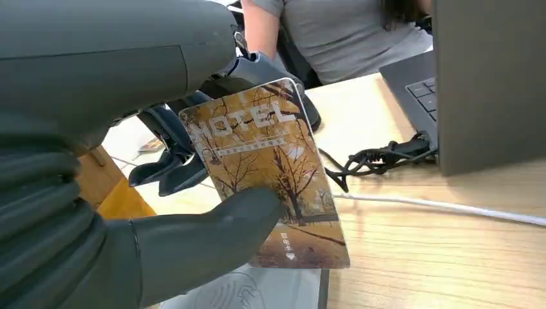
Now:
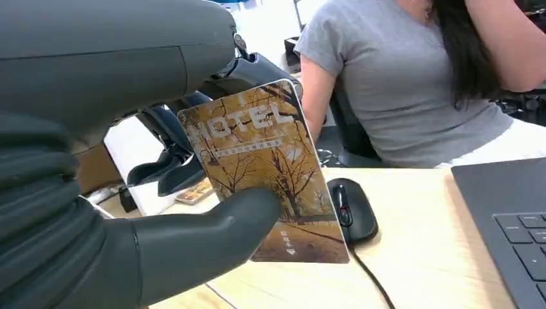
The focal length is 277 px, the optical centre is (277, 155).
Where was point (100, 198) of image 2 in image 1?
hidden
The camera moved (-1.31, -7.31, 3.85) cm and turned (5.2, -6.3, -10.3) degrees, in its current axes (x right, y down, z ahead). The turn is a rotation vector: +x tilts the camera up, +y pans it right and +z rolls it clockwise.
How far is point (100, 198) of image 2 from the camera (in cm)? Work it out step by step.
In image 1: hidden, so can't triangulate
Estimated depth ≈ 67.8 cm
